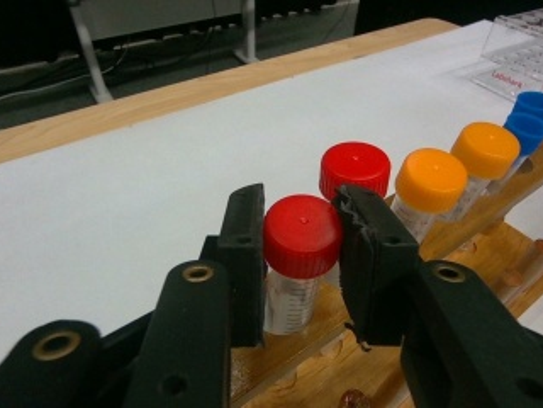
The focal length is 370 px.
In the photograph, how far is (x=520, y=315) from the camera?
208mm

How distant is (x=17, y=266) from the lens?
0.239 meters

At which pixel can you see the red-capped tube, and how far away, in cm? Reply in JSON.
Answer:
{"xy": [299, 255], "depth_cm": 8.9}

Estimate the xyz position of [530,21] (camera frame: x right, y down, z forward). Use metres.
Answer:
(0.293, -0.206, 0.418)

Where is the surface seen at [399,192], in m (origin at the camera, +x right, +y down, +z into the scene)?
(0.044, -0.004, 0.127)

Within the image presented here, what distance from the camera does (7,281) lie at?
0.757 feet

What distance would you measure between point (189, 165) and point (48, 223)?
11.7 centimetres

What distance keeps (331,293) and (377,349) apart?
8.9cm

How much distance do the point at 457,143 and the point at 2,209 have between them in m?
0.308

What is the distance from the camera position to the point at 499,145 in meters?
0.133

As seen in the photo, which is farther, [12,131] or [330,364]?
[12,131]

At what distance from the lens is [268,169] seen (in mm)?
319

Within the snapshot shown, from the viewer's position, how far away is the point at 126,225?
0.268 metres

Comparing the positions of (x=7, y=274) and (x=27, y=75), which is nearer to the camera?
(x=7, y=274)

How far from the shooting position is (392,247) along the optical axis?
0.072 m

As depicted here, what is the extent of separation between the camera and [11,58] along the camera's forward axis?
174.2 cm

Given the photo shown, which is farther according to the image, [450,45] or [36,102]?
[36,102]

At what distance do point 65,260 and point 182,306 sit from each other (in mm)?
221
